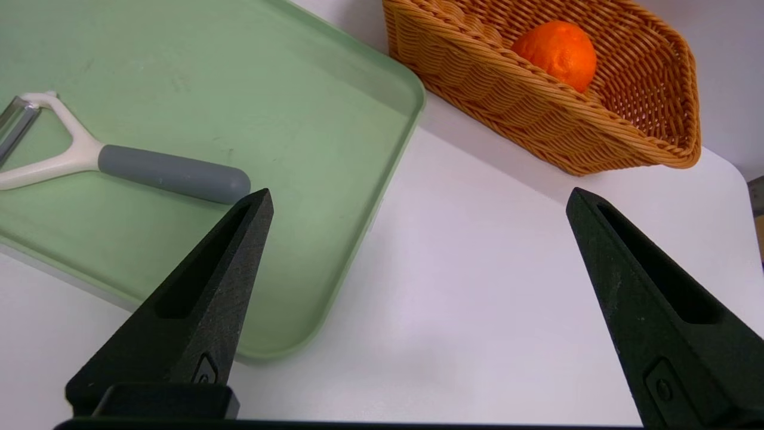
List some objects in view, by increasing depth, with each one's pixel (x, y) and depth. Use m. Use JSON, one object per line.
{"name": "gray handled peeler", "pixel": [202, 180], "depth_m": 0.233}
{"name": "green tray", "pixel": [315, 116], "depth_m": 0.304}
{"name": "orange fruit", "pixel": [562, 49], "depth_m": 0.311}
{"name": "brown wicker basket", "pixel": [640, 107], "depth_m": 0.374}

